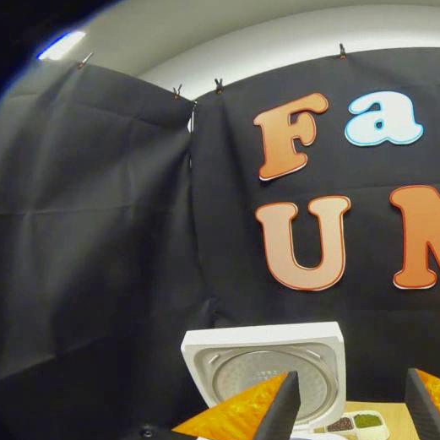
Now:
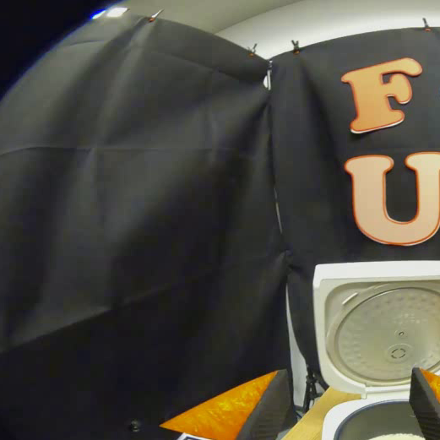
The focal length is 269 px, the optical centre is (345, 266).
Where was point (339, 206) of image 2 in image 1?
[255, 253]
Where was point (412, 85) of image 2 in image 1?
[317, 124]
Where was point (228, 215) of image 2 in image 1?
[151, 268]
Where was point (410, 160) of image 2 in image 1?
[312, 205]
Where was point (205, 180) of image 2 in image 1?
[127, 236]
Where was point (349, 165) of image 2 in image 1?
[259, 213]
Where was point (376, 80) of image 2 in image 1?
[284, 121]
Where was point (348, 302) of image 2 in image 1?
[212, 364]
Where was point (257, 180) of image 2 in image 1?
[177, 230]
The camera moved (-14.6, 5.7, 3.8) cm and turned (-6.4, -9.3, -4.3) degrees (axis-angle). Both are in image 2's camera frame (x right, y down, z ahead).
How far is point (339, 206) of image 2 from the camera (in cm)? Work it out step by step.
Same point in image 1: (255, 253)
Lens distortion: too large to triangulate
Estimated depth ~ 92.4 cm
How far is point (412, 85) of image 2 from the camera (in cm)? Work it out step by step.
Same point in image 1: (317, 124)
Lens distortion: too large to triangulate
Estimated depth ~ 67.4 cm
